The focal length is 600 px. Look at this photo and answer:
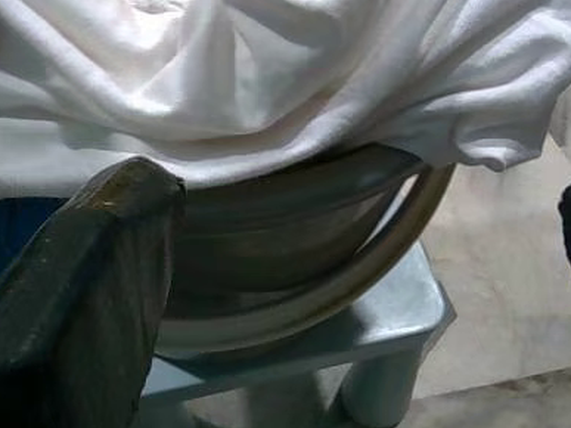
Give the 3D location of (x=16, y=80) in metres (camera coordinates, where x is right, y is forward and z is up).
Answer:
(-0.084, 0.192, 0.042)

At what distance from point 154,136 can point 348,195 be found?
0.072 m

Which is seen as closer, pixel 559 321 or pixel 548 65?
pixel 548 65

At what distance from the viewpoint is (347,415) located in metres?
0.732

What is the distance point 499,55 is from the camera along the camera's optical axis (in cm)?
20.2

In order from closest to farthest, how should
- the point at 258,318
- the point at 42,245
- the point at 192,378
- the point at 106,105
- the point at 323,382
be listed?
the point at 42,245 < the point at 106,105 < the point at 258,318 < the point at 192,378 < the point at 323,382

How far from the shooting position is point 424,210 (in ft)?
1.101

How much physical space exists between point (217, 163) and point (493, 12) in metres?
0.108

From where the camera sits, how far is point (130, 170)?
0.100 meters

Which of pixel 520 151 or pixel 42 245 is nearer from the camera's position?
pixel 42 245

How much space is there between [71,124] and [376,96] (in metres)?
0.097

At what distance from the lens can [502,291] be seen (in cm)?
82.7

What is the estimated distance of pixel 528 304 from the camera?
821mm

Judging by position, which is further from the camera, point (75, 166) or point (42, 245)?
point (75, 166)

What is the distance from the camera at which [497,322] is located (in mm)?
805

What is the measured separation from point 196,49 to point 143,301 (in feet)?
0.381

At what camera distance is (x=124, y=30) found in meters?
0.189

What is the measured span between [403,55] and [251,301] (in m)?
0.179

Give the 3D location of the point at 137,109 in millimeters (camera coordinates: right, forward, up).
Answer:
(-45, 186, 32)

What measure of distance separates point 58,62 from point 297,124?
0.076m

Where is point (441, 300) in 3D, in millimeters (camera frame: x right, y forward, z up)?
(133, 507, -73)

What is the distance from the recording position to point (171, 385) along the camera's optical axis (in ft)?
1.538

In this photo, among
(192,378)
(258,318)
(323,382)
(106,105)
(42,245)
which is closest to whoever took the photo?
(42,245)
